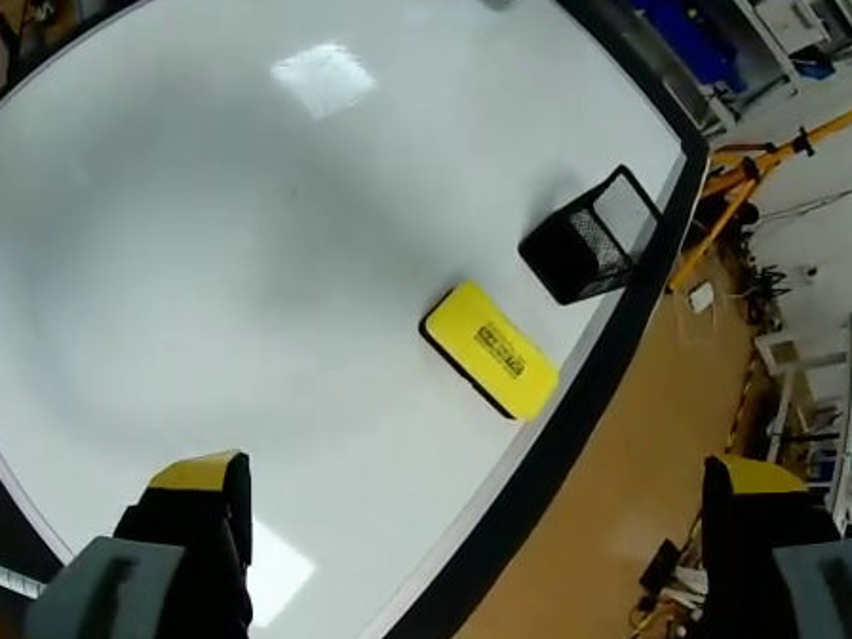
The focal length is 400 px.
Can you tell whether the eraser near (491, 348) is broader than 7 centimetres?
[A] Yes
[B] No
B
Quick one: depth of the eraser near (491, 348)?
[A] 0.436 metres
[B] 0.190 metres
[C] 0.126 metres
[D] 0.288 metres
D
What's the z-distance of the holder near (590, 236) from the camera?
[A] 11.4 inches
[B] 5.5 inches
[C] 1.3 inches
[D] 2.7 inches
A
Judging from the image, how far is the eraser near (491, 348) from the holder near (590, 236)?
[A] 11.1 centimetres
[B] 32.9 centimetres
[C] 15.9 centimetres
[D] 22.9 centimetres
A
